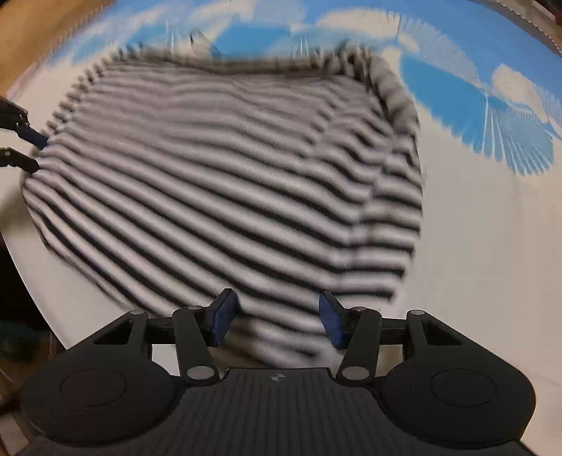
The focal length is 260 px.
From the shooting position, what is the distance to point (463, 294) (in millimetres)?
163

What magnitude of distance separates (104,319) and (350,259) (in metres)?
0.204

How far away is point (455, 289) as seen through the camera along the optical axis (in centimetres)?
16.6

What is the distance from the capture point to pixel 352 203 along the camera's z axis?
19.6 centimetres

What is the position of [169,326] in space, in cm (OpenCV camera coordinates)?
(-4.0, 3.3, 8.5)

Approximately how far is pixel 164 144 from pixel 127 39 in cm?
45.3

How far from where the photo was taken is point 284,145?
21.5 centimetres

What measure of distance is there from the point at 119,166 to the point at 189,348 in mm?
235

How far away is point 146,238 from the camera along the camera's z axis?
199mm

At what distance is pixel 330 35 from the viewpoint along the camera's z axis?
296 mm

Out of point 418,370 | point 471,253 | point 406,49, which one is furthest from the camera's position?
point 406,49

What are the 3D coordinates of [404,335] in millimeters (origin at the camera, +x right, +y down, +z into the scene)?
(44, 35, 81)

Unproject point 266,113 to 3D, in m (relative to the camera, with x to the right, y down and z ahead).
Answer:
(-0.012, -0.115, 0.229)

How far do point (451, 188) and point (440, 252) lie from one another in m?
0.063

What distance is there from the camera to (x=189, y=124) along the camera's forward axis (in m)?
0.235

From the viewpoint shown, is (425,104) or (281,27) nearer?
(425,104)

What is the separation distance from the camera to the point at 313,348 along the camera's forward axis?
163 millimetres

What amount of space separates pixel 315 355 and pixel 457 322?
110 millimetres

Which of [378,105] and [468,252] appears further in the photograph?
[378,105]

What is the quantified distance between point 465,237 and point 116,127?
1.239 ft

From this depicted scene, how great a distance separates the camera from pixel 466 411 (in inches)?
1.41

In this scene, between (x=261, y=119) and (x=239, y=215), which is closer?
(x=239, y=215)

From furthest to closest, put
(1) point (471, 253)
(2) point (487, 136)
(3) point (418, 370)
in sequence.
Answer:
(2) point (487, 136), (1) point (471, 253), (3) point (418, 370)
